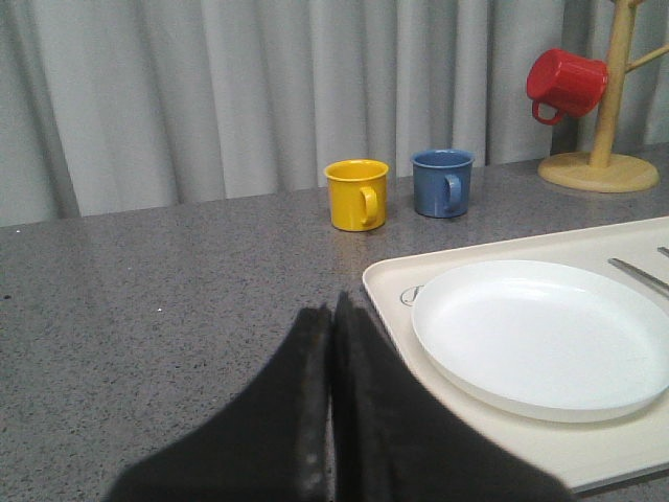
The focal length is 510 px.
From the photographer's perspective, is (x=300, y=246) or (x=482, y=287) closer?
(x=482, y=287)

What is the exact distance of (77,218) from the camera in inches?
29.08

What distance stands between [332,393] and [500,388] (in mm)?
284

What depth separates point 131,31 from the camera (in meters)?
0.661

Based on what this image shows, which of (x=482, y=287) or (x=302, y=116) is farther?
(x=302, y=116)

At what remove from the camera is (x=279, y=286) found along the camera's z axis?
513 mm

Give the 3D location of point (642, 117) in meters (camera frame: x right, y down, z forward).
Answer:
(0.477, -0.171, 0.804)

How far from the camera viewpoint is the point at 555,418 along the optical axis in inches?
12.60

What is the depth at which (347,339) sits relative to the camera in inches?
4.08

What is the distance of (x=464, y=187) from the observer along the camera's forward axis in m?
0.635

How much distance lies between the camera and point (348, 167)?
653mm

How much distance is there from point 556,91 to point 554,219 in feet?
0.593

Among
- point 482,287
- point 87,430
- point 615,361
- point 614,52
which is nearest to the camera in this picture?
point 87,430

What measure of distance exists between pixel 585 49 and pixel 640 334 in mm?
586

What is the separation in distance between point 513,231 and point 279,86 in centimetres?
38.1

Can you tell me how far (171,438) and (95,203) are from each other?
0.491 metres

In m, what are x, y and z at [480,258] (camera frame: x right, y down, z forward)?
(0.150, 0.032, 0.532)

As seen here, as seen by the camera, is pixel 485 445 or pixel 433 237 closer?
pixel 485 445

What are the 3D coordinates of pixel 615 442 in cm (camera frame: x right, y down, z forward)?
(16.8, 12.9, 31.0)

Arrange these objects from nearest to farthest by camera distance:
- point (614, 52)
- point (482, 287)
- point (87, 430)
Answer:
1. point (87, 430)
2. point (482, 287)
3. point (614, 52)

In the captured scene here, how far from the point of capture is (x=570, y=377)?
363 millimetres

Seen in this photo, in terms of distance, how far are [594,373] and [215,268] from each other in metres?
0.373

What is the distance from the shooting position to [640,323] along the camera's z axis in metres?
0.401
